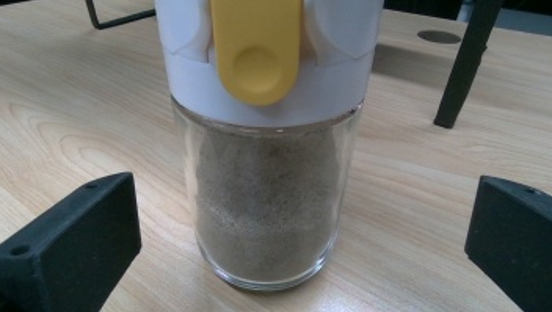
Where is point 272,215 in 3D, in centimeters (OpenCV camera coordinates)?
(-0.1, 1.9, 11.0)

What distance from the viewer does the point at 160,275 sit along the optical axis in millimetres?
145

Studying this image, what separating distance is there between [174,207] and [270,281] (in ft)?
0.23

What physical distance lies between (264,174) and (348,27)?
46 millimetres

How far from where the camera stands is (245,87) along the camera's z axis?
0.227ft

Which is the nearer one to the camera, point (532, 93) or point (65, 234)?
point (65, 234)

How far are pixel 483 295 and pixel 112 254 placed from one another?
0.14m

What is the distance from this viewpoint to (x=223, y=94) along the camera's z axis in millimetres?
83

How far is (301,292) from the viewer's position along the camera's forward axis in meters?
0.14

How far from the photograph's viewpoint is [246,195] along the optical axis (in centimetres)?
10.5

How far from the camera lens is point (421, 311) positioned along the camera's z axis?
0.447 ft

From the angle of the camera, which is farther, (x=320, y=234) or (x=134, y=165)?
(x=134, y=165)

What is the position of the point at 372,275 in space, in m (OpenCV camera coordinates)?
(0.042, 0.052, 0.149)

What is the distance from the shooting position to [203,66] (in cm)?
8.0

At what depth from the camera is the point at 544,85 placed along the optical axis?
0.32m

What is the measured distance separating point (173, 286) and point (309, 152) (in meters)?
0.09

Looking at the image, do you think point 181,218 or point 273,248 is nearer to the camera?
point 273,248

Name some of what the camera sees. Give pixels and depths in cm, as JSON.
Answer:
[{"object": "rack leg", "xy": [469, 46], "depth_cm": 22.0}]
